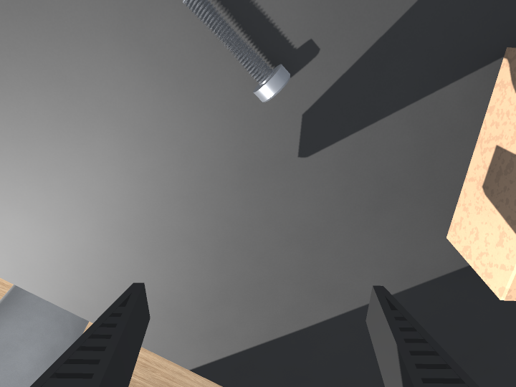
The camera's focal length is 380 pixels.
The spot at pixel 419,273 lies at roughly 0.201 m from the camera.
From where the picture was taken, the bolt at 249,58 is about 0.144 m away.
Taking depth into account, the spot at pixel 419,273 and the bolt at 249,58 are 0.140 m apart.
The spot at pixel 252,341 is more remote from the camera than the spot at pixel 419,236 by 0.029 m.
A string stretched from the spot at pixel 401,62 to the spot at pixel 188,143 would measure 0.095 m.
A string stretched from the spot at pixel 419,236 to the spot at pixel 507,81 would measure 0.079 m.
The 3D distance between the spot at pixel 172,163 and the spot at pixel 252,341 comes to 0.115 m.
